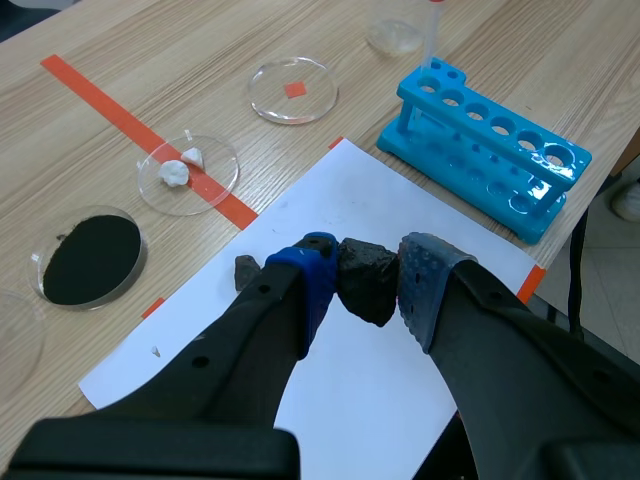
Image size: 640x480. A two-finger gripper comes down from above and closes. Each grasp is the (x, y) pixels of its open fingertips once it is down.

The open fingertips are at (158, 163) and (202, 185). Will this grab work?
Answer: Yes

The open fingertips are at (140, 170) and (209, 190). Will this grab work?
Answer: Yes

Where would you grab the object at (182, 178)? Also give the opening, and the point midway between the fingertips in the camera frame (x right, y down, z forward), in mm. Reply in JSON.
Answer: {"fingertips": [[157, 160], [196, 196]], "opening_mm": 59, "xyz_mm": [-132, -62, 352]}

